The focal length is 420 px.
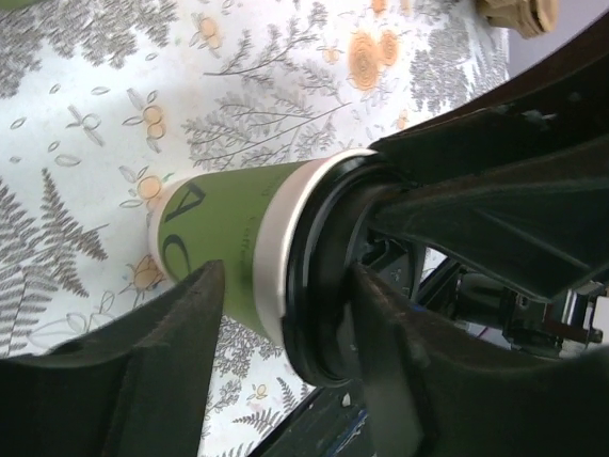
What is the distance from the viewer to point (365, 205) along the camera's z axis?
14.2 centimetres

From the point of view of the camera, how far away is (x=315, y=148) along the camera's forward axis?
0.304 metres

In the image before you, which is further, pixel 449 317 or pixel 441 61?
pixel 449 317

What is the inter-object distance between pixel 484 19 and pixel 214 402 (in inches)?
20.77

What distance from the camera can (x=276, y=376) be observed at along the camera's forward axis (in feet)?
0.986

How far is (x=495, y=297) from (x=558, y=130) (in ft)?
1.143

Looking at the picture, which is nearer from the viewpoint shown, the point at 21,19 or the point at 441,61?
the point at 21,19

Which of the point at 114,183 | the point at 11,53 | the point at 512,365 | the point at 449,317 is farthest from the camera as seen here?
the point at 449,317

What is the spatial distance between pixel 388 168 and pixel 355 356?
0.232 ft

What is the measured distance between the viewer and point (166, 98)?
0.697ft

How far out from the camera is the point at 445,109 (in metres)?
0.460

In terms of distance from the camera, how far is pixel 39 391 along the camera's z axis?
45 millimetres

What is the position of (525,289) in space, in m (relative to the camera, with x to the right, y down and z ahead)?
(0.085, 0.024, 0.163)

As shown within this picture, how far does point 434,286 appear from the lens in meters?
0.482

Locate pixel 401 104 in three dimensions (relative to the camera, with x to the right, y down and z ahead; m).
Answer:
(0.090, -0.115, 0.389)

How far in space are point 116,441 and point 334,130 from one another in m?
0.282

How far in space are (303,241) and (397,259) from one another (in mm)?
50

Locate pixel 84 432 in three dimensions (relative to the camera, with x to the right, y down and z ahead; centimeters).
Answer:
(-3.0, 2.8, 5.6)

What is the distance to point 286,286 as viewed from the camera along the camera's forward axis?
0.433 ft

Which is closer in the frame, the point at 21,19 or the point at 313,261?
the point at 313,261

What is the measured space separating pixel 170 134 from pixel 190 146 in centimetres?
1.4

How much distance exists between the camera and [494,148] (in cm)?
17.8

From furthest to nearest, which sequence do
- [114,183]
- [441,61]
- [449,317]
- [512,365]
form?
1. [449,317]
2. [441,61]
3. [114,183]
4. [512,365]
